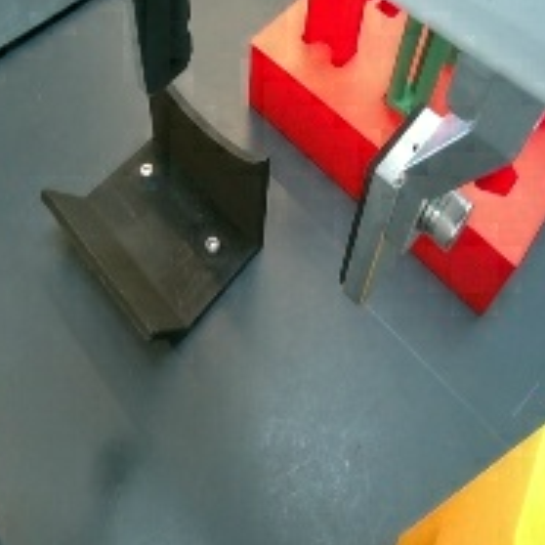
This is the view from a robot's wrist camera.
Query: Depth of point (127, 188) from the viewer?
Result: Somewhere near 34.8 centimetres.
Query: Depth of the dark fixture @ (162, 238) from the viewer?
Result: Somewhere near 33.2 centimetres.
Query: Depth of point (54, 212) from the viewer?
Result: Somewhere near 29.9 centimetres.
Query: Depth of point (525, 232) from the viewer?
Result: Somewhere near 30.5 centimetres.
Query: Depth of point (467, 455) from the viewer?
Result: Somewhere near 29.5 centimetres.
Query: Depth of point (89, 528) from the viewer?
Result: Somewhere near 25.7 centimetres.
